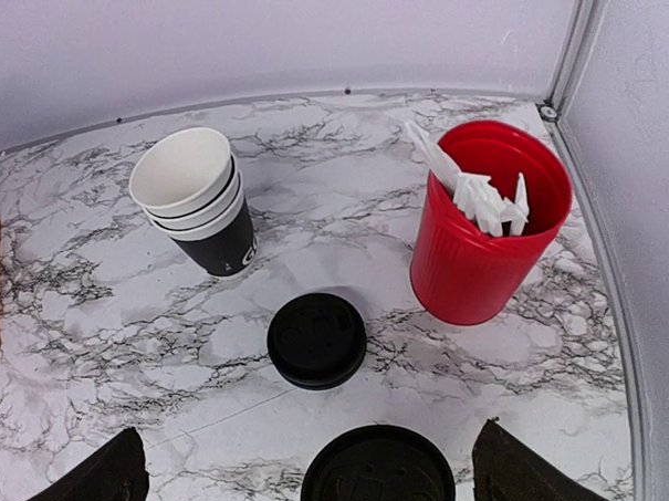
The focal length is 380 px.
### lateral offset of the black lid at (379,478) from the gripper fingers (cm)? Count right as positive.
+3.9

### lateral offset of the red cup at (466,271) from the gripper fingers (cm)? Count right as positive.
+11.2

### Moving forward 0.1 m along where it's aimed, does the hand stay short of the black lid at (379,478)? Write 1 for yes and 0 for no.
0

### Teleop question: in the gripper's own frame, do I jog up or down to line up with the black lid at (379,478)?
down

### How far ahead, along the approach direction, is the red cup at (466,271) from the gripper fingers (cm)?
16.2

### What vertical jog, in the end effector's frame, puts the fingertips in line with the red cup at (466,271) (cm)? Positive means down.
+2.9

